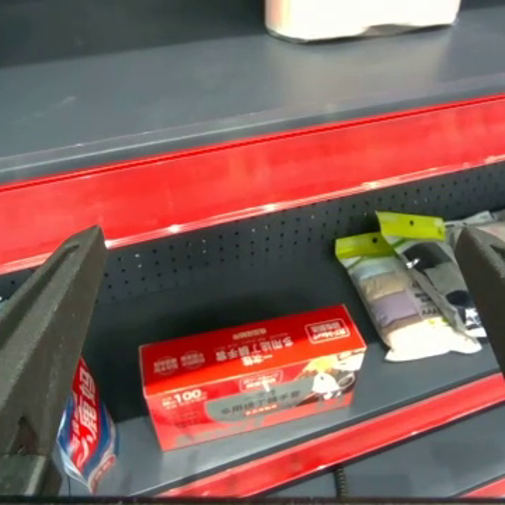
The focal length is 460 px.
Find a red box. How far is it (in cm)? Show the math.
Position in the image: (250, 372)
Edges: (143, 400), (365, 351)
Apparent span = sqrt((365 - 143)^2 + (400 - 351)^2) = 227 px
Actual span ≈ 23.9 cm
Distance = focal length * actual span / apparent span = 460 * 23.9 / 227 = 48.4 cm
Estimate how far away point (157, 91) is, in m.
0.272
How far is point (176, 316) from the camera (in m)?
0.685
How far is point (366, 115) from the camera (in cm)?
24.7
